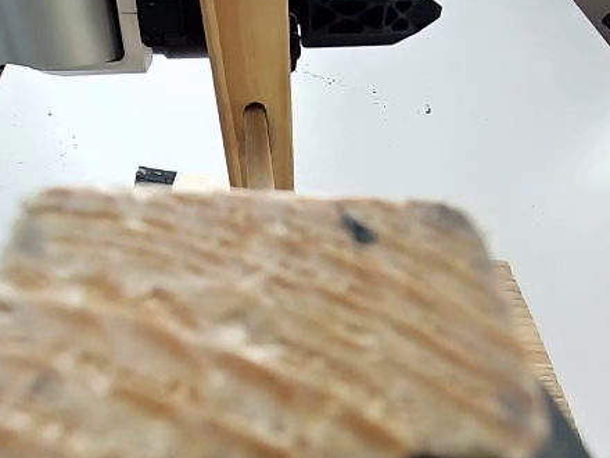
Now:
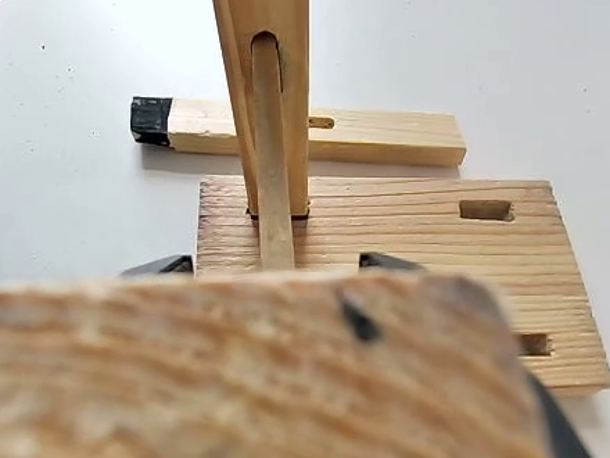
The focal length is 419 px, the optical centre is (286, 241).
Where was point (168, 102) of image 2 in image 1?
[172, 174]
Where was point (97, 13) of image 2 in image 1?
[107, 92]
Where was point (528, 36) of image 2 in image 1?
[482, 157]
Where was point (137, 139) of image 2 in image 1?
hidden
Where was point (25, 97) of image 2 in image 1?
[25, 157]
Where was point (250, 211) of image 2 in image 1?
hidden
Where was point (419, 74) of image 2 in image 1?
[394, 176]
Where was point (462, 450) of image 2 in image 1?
moved
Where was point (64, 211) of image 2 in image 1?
hidden
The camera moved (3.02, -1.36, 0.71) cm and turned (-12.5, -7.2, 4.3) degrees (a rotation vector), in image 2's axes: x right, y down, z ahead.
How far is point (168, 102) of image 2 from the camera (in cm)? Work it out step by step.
Same point in image 1: (172, 174)
Lens distortion: small
Corrected for the turn = (172, 174) rotated by (12.5, 7.2, -4.3) degrees = (214, 86)
Parallax in x = 214 - 168 = 46 px
Pixels from centre = 214 - 286 = -72 px
Depth = (focal length × move right - pixels from centre × move ahead) / parallax = (419 × 3.02 - (-72) × 0.71) / 46 = (1265.38 - (-51.12)) / 46 = 1316.5 / 46 = 28.6 cm
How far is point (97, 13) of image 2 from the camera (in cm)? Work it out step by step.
Same point in image 1: (107, 92)
Lens distortion: small
Corrected for the turn = (107, 92) rotated by (12.5, 7.2, -4.3) degrees = (137, 3)
Parallax in x = 137 - 97 = 40 px
Pixels from centre = 137 - 286 = -149 px
Depth = (focal length × move right - pixels from centre × move ahead) / parallax = (419 × 3.02 - (-149) × 0.71) / 40 = (1265.38 - (-105.79)) / 40 = 1371.17 / 40 = 34.3 cm
